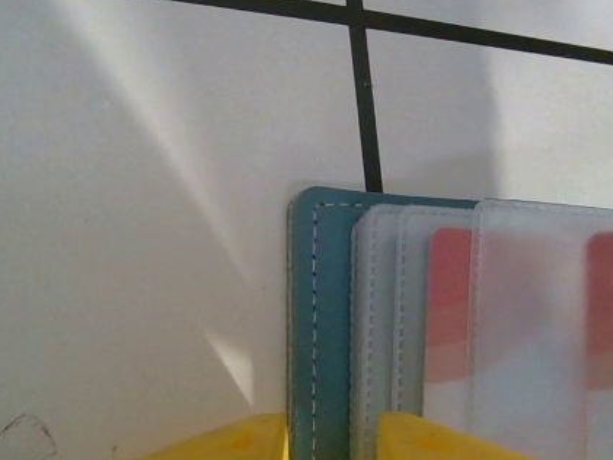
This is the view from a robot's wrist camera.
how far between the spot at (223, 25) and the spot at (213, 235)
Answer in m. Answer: 0.037 m
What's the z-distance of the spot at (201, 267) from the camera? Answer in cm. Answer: 9.3 cm
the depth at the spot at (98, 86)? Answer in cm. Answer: 8.9 cm
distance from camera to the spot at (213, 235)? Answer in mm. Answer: 95 mm
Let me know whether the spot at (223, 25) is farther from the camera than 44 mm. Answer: Yep
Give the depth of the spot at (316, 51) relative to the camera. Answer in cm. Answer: 10.8 cm
